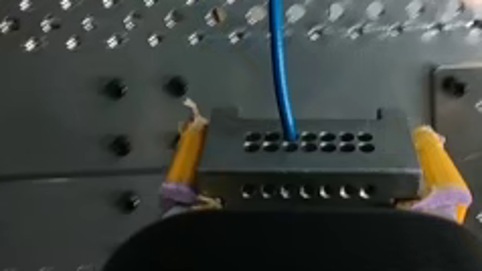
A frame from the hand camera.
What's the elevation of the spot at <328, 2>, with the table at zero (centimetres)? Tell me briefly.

Measured up from the table, the spot at <328, 2> is at 0.0 cm.

